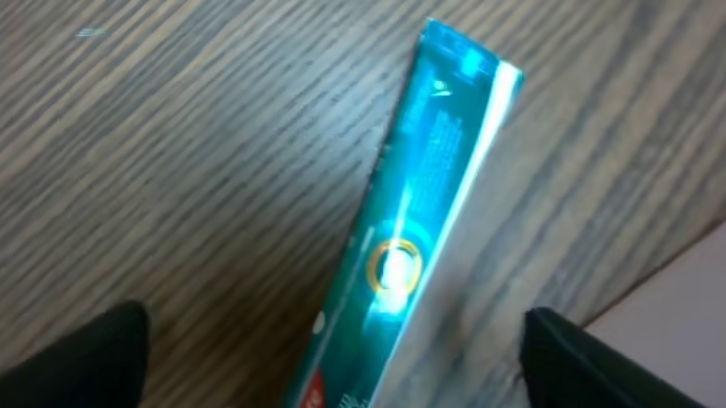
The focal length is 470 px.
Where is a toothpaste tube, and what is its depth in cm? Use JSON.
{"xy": [463, 83], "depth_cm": 13.3}
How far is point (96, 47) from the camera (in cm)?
13.8
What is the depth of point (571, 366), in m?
0.075
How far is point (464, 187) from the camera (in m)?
0.130
